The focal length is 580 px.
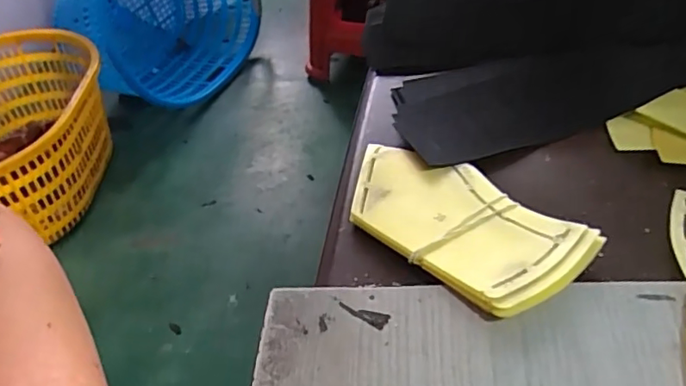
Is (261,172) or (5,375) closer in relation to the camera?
(5,375)

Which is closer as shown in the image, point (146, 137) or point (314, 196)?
point (314, 196)

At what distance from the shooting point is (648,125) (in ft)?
1.27

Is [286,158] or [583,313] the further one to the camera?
[286,158]

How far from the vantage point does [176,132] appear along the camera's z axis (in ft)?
5.72

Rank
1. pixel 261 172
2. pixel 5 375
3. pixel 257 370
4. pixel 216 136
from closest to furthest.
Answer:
1. pixel 5 375
2. pixel 257 370
3. pixel 261 172
4. pixel 216 136

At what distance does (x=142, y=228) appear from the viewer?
1.45 metres

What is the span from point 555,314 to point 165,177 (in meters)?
1.44

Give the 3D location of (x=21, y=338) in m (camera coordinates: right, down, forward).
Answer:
(-0.139, 0.063, 0.251)

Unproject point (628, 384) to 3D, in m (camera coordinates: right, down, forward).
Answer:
(0.125, 0.084, 0.255)

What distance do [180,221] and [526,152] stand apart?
1188 mm

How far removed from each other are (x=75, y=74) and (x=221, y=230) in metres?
0.61

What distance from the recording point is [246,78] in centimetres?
176.5

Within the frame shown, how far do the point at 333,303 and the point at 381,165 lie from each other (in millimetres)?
104

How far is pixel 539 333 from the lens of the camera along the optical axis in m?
0.28

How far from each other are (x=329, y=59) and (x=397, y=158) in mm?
1522

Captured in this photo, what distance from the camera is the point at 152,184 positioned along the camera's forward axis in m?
1.59

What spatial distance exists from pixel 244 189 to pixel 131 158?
1.294 feet

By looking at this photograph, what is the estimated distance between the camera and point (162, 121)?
5.874 feet

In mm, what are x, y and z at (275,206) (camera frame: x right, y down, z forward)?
(-164, 32, 1413)

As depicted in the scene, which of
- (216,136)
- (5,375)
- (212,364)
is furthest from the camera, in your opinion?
(216,136)

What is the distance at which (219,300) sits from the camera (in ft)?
4.08

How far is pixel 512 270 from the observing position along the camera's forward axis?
293mm
